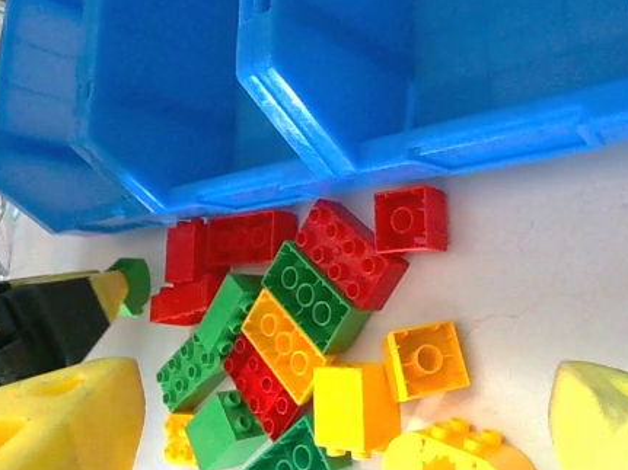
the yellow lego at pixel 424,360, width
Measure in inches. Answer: 1.4 inches
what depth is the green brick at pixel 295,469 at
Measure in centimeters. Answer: 30.7 centimeters
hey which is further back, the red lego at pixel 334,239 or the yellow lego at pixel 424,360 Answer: the red lego
